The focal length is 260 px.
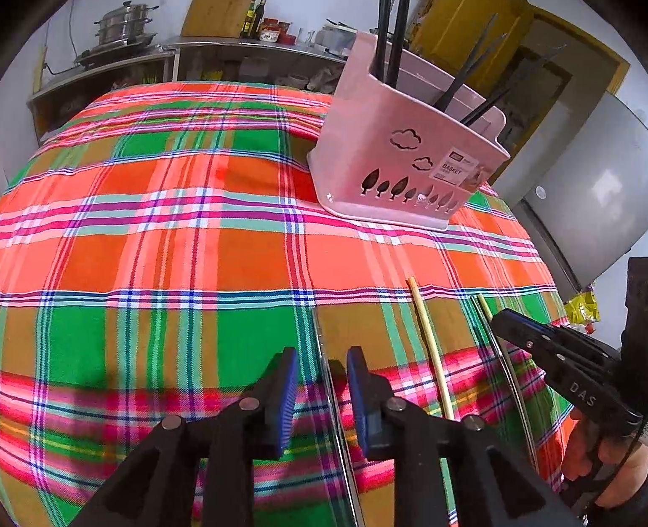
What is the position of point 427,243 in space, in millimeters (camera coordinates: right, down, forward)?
(95, -19, 224)

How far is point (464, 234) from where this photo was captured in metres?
0.262

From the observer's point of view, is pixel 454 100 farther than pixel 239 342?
Yes

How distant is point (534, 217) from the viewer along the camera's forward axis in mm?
843

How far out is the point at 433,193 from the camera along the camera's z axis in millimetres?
210

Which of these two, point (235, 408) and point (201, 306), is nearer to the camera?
point (235, 408)

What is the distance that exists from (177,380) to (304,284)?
9.1cm

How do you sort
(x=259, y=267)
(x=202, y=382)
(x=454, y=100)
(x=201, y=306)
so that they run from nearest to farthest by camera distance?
(x=202, y=382) → (x=201, y=306) → (x=259, y=267) → (x=454, y=100)

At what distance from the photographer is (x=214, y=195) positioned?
6.77 inches

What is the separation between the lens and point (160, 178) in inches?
6.52

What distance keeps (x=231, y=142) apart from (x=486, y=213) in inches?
13.46

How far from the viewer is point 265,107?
0.915 feet

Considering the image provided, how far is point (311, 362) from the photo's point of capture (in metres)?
0.129

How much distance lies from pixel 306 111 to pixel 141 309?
0.306 meters

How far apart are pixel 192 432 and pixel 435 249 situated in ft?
0.746

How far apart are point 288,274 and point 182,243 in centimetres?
6.9

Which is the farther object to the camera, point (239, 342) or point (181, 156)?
point (181, 156)

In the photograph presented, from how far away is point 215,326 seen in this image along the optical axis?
4.83 inches

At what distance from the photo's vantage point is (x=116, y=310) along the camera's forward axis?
10.4 cm

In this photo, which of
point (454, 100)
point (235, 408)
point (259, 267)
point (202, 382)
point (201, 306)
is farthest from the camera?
point (454, 100)

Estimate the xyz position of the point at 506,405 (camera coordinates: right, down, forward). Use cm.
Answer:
(14.9, 11.0, 14.7)

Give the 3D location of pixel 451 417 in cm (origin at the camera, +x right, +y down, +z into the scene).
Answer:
(8.1, 9.5, 12.8)

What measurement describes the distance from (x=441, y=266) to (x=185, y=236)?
0.202 m
